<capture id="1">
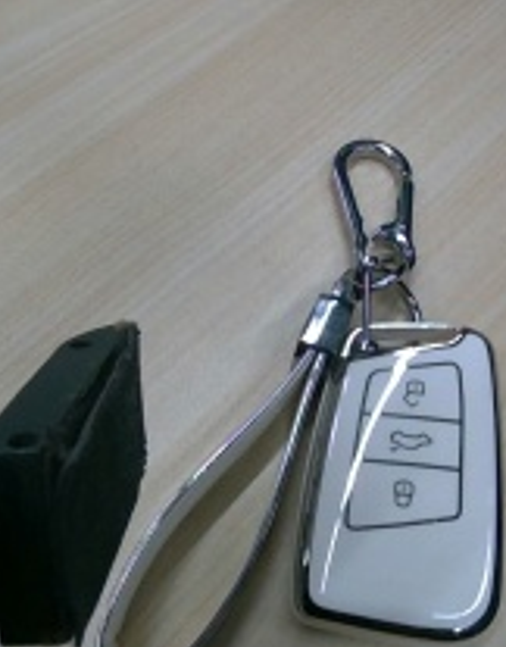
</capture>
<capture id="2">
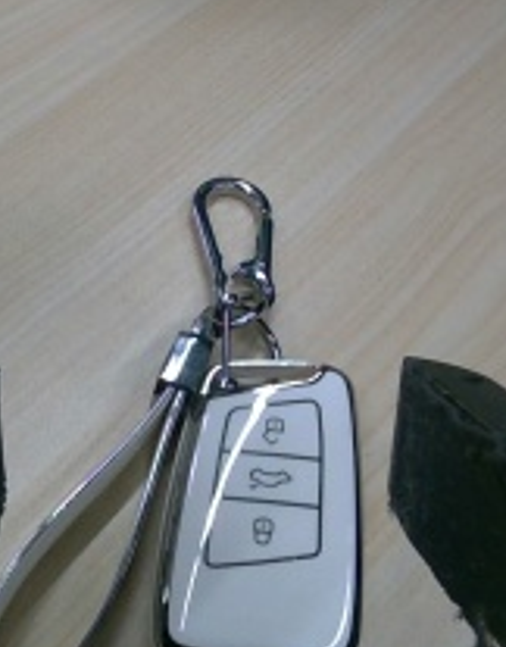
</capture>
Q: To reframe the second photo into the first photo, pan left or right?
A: Left.
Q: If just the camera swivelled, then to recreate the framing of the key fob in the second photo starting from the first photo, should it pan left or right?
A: Right.
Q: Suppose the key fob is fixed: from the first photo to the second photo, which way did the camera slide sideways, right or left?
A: Right.
